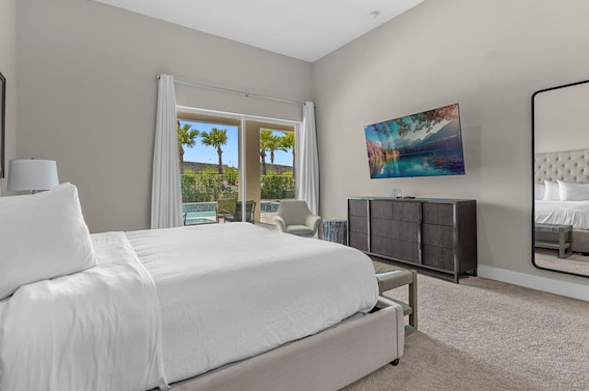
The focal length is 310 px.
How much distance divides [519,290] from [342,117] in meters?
3.49

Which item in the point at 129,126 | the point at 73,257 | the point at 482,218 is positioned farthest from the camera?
the point at 129,126

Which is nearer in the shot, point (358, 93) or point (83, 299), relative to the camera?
point (83, 299)

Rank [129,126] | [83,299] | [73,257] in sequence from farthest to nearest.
[129,126]
[73,257]
[83,299]

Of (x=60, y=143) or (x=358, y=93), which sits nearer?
(x=60, y=143)

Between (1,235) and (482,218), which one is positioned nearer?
(1,235)

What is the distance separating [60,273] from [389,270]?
191 centimetres

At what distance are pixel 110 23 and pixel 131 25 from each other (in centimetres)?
24

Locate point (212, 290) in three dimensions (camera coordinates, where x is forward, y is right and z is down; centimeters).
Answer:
(130, -34, 40)

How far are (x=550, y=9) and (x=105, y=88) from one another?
16.2ft

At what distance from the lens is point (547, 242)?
3.00m

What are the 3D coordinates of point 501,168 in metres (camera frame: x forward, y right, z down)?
(3.32, 2.21, -0.29)

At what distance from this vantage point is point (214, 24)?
14.6 ft

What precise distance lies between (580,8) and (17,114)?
18.9ft

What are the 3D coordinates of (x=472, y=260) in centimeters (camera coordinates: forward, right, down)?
(349, 199, 73)

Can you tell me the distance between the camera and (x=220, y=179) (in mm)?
5005

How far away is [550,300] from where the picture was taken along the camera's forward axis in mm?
2797

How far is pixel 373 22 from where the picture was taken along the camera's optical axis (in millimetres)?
4466

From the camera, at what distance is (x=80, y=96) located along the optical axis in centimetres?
382

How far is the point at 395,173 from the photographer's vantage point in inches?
167

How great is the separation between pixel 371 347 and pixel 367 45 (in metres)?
4.48

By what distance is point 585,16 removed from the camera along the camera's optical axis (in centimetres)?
274

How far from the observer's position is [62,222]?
132cm
